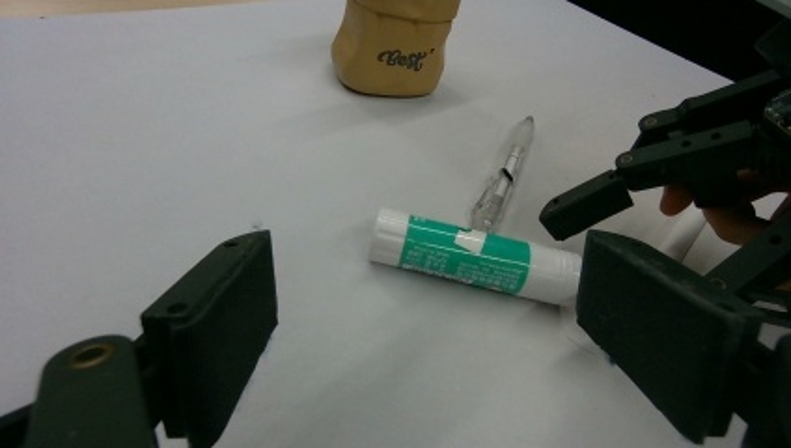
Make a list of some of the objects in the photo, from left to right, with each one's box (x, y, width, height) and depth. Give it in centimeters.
brown cup: [332, 0, 129, 97], 26.9 cm
green and white glue stick: [369, 209, 213, 97], 17.9 cm
clear plastic pen: [470, 116, 64, 117], 22.8 cm

